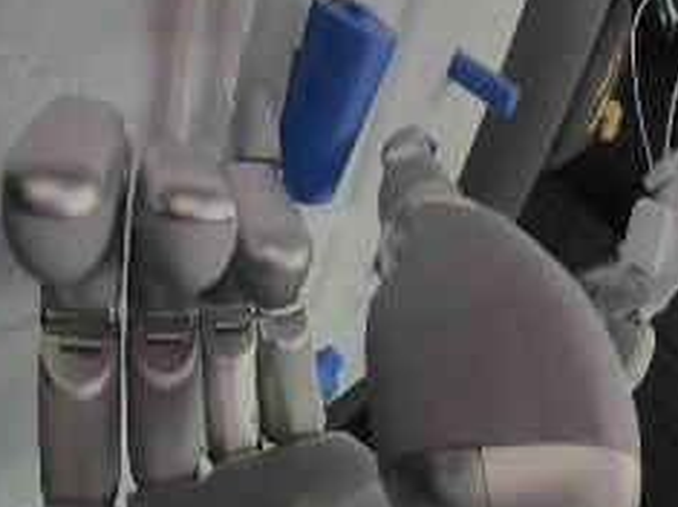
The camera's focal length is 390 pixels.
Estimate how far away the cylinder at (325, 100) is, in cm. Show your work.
True span ≈ 3.0 cm
Edges: (287, 89), (367, 113)
Span in the image = √((367 − 287)² + (113 − 89)²) = 84 px
Depth = focal length × true span ÷ span in the image = 390 × 3.0 ÷ 84 = 13.9 cm
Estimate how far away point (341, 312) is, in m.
0.29
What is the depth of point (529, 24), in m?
0.30
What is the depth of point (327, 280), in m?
0.25
